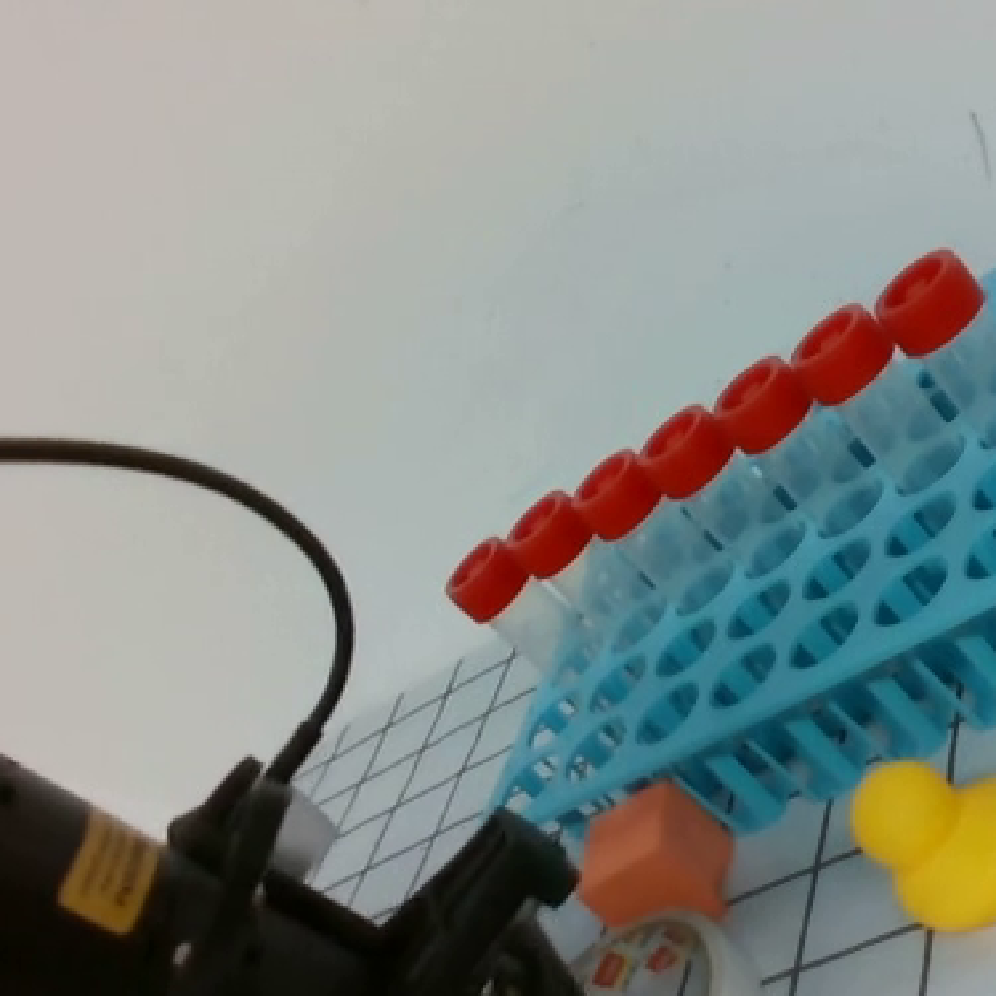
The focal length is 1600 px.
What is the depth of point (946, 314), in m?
0.441
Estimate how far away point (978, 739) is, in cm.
45.8
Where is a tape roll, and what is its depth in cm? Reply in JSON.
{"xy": [667, 981], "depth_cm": 46.5}
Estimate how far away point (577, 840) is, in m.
0.528
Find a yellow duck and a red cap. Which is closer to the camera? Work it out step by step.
Yellow duck: at (976, 848), depth: about 39.4 cm
Red cap: at (933, 301), depth: about 43.8 cm
Comparison: 39.4 < 43.8
Closer to the camera: yellow duck
